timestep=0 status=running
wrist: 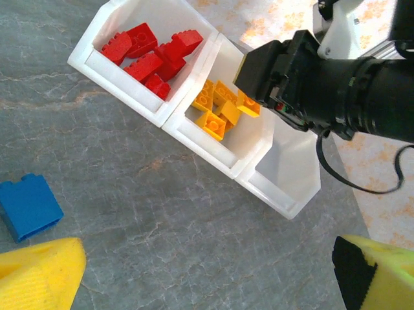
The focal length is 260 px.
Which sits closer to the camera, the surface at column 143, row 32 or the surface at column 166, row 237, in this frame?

surface at column 166, row 237

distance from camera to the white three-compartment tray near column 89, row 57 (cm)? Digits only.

26.6

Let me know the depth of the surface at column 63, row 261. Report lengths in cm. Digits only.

8.5

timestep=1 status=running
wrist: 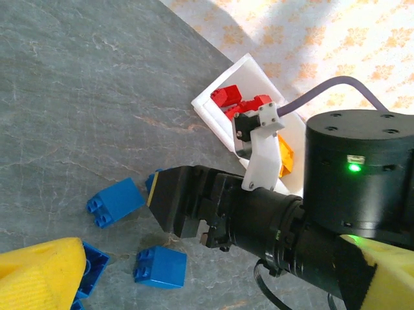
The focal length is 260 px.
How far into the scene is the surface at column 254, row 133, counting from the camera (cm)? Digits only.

22.1

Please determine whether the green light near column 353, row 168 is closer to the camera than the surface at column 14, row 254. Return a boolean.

False

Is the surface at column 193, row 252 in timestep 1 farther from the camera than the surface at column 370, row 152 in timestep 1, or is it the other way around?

surface at column 193, row 252 in timestep 1

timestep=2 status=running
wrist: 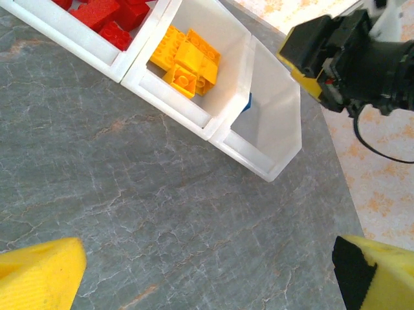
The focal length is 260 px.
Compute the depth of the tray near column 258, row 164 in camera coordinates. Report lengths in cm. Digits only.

34.8

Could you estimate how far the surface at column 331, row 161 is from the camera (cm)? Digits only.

59.6

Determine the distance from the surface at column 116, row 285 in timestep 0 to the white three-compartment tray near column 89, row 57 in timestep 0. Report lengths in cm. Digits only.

22.8

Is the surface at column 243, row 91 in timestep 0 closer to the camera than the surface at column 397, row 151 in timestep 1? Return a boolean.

False

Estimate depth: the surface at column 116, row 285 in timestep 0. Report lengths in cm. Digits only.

23.1

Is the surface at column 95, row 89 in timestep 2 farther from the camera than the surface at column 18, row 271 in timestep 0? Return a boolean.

True

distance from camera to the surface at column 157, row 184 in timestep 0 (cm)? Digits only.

30.0

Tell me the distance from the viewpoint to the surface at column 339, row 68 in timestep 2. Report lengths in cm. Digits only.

23.6

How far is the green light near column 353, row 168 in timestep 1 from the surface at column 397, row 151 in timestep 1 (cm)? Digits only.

2.0

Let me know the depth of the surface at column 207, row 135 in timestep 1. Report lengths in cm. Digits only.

42.8

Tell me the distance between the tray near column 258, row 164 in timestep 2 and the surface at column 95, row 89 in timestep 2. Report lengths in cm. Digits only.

22.3

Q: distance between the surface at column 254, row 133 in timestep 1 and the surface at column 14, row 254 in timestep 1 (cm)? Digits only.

18.3

